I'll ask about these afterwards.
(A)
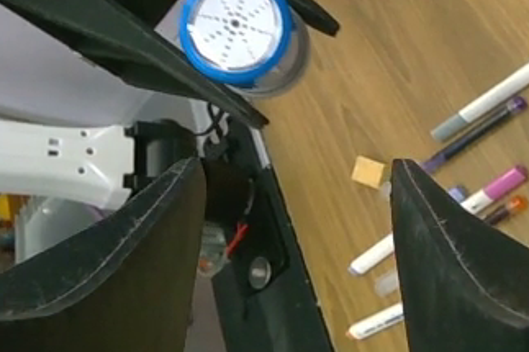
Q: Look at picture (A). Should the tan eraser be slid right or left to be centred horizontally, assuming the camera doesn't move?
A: left
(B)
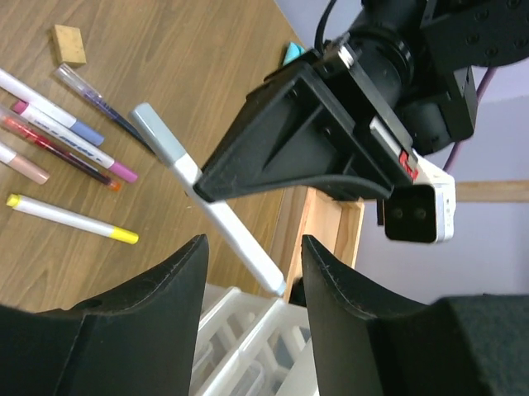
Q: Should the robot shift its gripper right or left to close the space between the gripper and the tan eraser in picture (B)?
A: left
